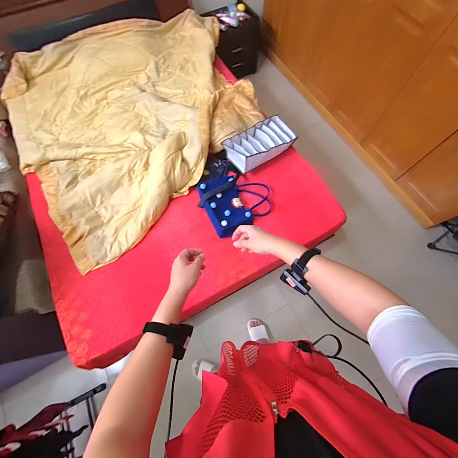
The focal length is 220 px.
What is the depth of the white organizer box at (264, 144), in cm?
121.4
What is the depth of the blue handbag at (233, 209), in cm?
114.5
